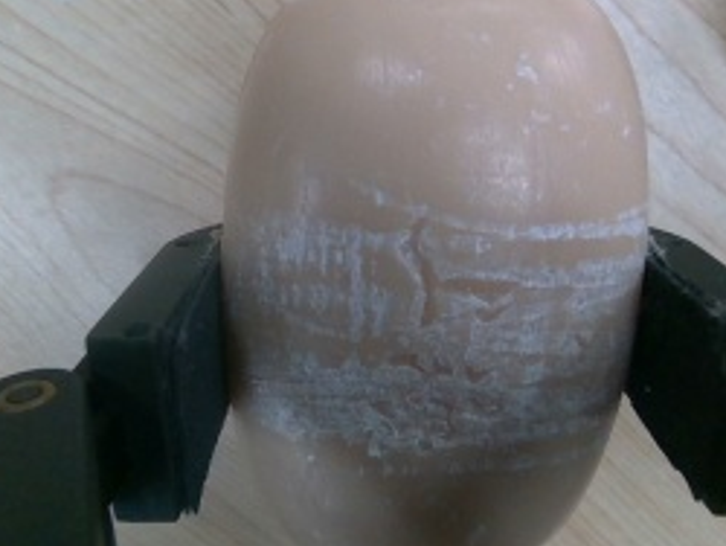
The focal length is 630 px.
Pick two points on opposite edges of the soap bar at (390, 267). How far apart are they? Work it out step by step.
Physical size ≈ 5.1 cm
Endpoints: (225, 267), (643, 267)
Size in pixels = 643 - 225 = 418 px
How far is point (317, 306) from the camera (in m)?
0.070
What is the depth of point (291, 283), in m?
0.070
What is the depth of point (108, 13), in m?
0.108
